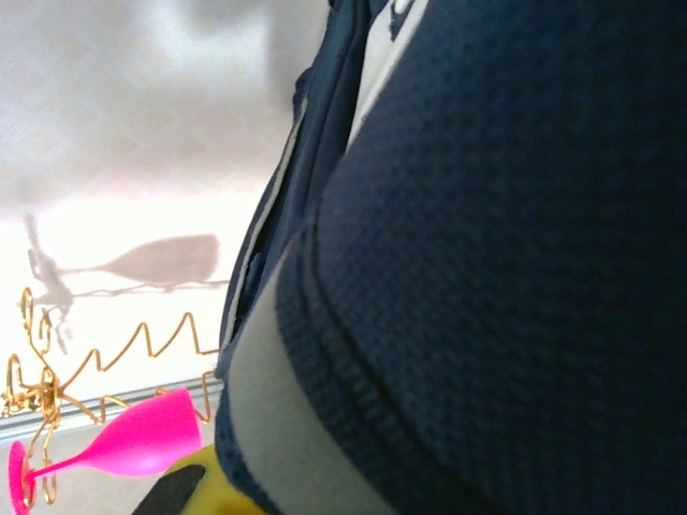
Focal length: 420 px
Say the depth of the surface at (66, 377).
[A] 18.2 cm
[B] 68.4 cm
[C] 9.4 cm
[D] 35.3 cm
[B]

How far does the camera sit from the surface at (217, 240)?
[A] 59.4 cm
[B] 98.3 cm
[A]

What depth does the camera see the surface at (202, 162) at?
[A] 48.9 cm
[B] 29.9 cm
[A]

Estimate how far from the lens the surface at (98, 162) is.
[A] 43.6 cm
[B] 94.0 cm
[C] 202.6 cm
[A]

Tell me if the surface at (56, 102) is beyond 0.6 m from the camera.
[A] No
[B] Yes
[A]

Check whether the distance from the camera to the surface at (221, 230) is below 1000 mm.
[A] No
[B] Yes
[B]

